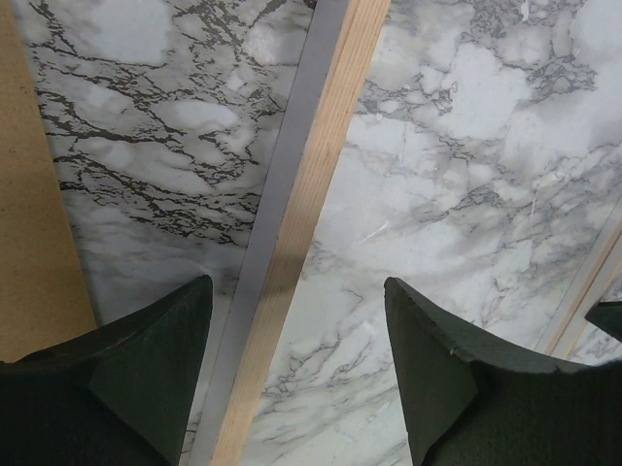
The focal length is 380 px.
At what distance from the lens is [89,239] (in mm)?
124

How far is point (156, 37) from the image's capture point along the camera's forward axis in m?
0.110

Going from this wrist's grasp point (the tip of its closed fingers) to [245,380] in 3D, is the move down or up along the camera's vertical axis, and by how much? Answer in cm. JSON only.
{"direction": "down", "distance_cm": 4.5}

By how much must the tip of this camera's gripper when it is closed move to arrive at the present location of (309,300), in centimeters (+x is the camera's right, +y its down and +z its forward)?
(0.4, 1.2, 3.5)

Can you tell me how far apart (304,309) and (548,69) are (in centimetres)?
18.1

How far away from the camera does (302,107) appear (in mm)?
132

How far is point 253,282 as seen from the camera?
152mm

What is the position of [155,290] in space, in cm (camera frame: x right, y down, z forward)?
(-6.0, 2.0, 14.3)

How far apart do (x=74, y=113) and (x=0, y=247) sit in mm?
44

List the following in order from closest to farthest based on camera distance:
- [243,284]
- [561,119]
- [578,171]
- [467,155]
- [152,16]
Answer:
[152,16], [243,284], [467,155], [561,119], [578,171]

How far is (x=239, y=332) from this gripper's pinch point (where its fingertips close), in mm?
34

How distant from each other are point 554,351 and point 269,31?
0.407m

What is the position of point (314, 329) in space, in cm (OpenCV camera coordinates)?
(0.0, 4.7, 19.5)

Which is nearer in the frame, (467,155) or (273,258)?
(273,258)

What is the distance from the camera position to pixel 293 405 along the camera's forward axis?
0.694 feet

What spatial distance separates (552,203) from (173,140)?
25.2 centimetres

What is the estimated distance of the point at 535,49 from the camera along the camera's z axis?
0.190m

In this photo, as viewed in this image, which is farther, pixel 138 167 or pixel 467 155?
pixel 467 155

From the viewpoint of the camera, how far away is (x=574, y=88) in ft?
0.721

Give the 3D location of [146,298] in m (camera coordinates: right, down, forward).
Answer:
(-0.063, 0.023, 0.142)

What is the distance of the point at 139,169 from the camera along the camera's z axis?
4.83 inches

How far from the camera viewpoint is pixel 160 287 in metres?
0.143

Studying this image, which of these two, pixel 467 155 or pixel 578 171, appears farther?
pixel 578 171

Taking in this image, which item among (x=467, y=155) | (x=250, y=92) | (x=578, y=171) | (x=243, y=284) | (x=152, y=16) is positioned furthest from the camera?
(x=578, y=171)

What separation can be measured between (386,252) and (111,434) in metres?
0.148

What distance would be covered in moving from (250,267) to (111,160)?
6.3 centimetres

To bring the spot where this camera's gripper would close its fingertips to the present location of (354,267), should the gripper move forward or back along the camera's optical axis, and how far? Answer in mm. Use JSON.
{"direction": "forward", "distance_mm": 41}
